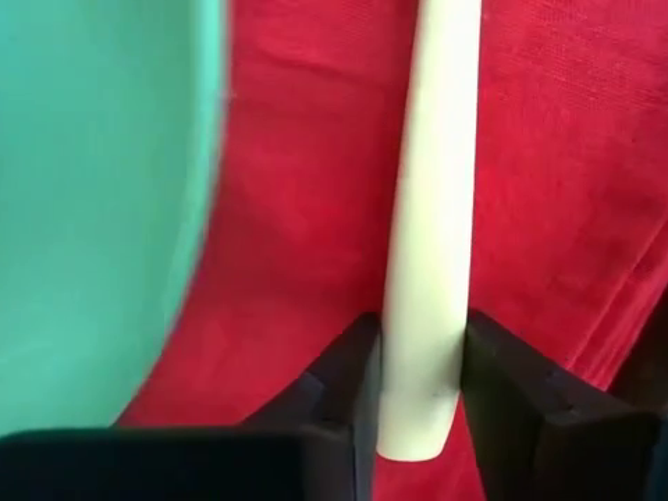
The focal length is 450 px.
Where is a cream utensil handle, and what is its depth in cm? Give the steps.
Pixel: (427, 183)
Edges: (391, 228), (471, 232)
Span in the image = sqrt((471 - 391)^2 + (232 - 228)^2) = 80 px
Actual span: about 1.7 cm
Depth = focal length * actual span / span in the image = 450 * 1.7 / 80 = 9.6 cm
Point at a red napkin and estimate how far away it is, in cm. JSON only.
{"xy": [546, 167], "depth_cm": 10.1}
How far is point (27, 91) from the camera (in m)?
0.098
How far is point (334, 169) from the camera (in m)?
0.104
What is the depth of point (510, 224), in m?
0.108
